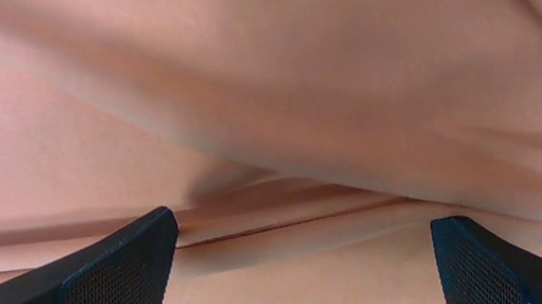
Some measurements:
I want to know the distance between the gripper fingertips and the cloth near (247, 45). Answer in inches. Something like 2.1 inches.
